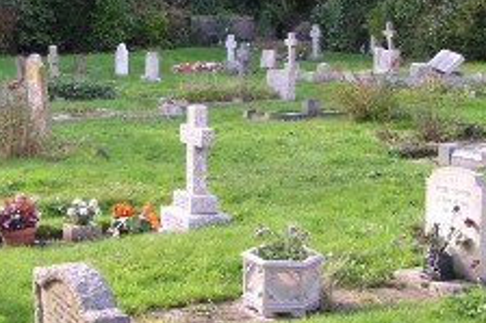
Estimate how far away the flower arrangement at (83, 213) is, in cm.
1076.6
